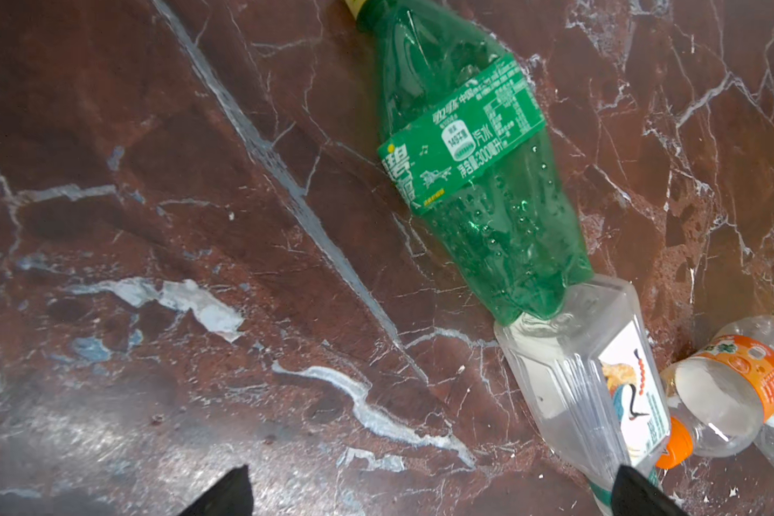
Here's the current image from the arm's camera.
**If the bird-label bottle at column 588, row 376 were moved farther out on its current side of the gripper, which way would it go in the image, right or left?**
right

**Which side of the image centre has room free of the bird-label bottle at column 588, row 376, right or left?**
left

